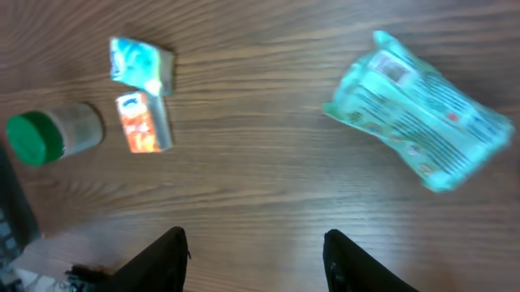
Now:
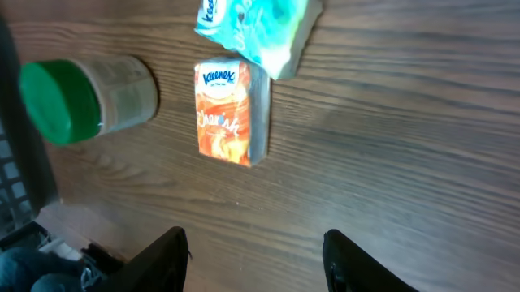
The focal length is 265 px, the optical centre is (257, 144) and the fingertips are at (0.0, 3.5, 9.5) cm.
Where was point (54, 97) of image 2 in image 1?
[31, 133]
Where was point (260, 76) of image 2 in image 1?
[154, 97]
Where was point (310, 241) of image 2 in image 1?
[214, 194]
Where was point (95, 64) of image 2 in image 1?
[56, 110]
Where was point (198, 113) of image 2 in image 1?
[124, 126]
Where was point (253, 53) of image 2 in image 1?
[141, 85]
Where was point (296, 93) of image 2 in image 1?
[178, 103]
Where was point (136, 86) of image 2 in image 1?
[85, 119]
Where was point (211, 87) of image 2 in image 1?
[126, 109]
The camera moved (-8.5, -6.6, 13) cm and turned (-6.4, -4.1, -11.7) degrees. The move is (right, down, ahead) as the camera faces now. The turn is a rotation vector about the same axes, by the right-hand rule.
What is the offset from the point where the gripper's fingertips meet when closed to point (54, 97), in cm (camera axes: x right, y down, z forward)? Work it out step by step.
Match in image 1: (31, 133)
Lens distortion: small
Without the rotation = (31, 133) rotated by (6.4, 4.1, 11.7) degrees = (67, 62)
Shift in y = 62 − 97 = -35 px
Pixels from centre = 62 − 144 = -82 px
Depth = (focal length × move down − pixels from centre × move ahead) ÷ shift = (265 × (-6.6) − (-82) × 13) ÷ (-35) = (-1749 − (-1066)) ÷ (-35) = -683 ÷ (-35) = 19.5 cm
Right of the camera ≈ -15.2 cm
Down from the camera ≈ -3.5 cm
From the fingertips = (right, down, depth) − fingertips = (-15.2, -3.5, 19.5) − (0.0, 3.5, 9.5) = (-15.2, -7.0, 10.0) cm
Would the fingertips close on that exact spot? no
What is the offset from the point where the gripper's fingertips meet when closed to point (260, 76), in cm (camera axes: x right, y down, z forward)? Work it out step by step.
Match in image 1: (154, 97)
Lens distortion: small
Without the rotation = (154, 97) rotated by (6.4, 4.1, 11.7) degrees = (187, 49)
Shift in x = 187 − 260 = -73 px
Pixels from centre = 187 − 257 = -70 px
Depth = (focal length × move right − pixels from centre × move ahead) ÷ shift = (265 × (-8.5) − (-70) × 13) ÷ (-73) = (-2252.5 − (-910)) ÷ (-73) = -1342.5 ÷ (-73) = 18.4 cm
Right of the camera = (x − centre x) × depth ÷ focal length = (260 − 257) × 18.4 ÷ 265 = 0.2 cm
Down from the camera = (y − centre y) × depth ÷ focal length = (76 − 144) × 18.4 ÷ 265 = -4.7 cm
From the fingertips = (right, down, depth) − fingertips = (0.2, -4.7, 18.4) − (0.0, 3.5, 9.5) = (0.2, -8.2, 8.9) cm
Would the fingertips close on that exact spot? no
